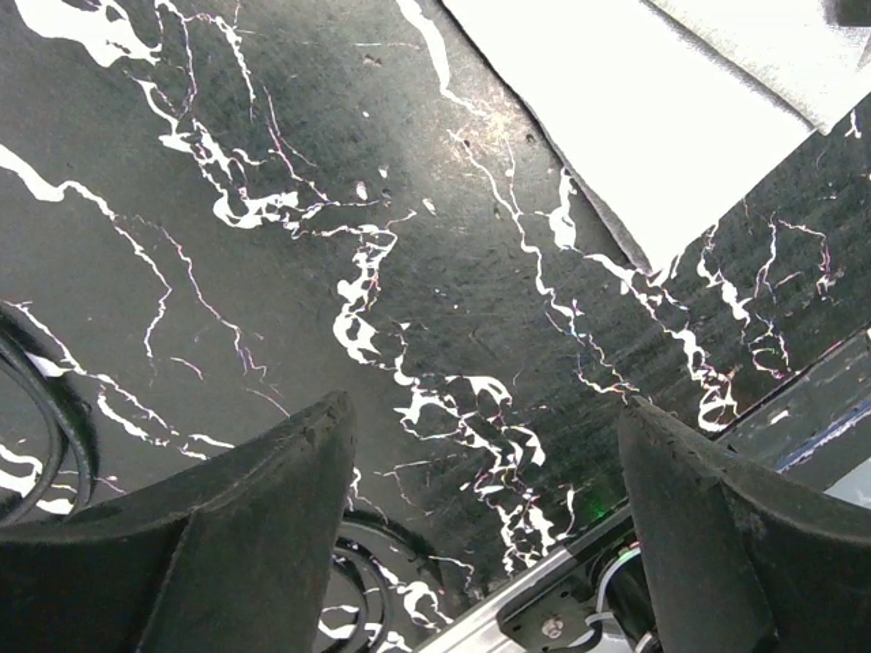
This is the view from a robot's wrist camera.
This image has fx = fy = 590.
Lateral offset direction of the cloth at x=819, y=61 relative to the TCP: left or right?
Right

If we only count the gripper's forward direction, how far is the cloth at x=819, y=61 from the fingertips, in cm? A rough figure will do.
Roughly 18 cm

